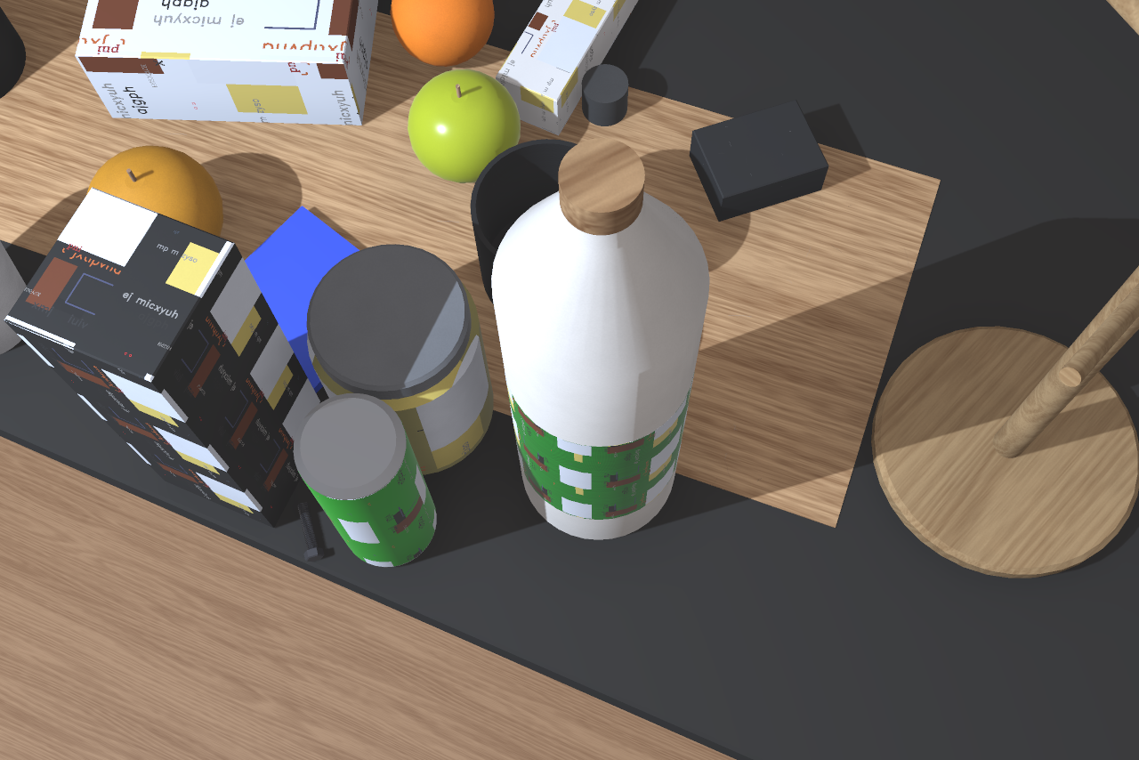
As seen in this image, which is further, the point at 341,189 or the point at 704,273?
the point at 341,189

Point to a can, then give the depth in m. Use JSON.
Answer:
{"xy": [367, 478], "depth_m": 0.583}

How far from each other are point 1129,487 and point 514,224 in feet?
1.311

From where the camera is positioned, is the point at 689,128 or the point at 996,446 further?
the point at 689,128

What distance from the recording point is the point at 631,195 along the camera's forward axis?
43.3cm

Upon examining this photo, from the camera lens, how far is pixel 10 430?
740 mm

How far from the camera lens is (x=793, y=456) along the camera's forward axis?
72.4 cm

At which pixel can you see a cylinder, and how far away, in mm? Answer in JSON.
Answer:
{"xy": [604, 94], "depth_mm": 791}

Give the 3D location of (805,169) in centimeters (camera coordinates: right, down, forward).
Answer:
(14.3, -12.7, 76.3)

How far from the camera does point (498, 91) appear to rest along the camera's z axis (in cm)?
75.7

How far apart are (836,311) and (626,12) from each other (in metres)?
0.248

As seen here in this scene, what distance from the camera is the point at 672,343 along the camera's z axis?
0.493m

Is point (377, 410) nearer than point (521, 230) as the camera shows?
No

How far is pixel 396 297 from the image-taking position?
2.055 ft

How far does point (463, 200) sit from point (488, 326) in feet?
0.292

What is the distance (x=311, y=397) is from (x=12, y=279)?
19.5 centimetres

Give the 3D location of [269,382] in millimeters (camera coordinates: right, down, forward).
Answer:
(-150, 1, 629)

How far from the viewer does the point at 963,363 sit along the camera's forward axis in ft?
2.394

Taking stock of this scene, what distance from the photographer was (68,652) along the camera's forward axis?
1490 millimetres
